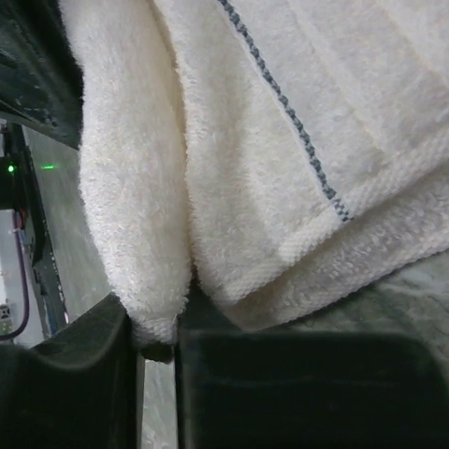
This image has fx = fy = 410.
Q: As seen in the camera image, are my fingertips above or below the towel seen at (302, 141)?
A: below
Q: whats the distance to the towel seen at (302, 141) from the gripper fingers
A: approx. 0.076 m
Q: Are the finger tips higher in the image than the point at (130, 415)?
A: yes
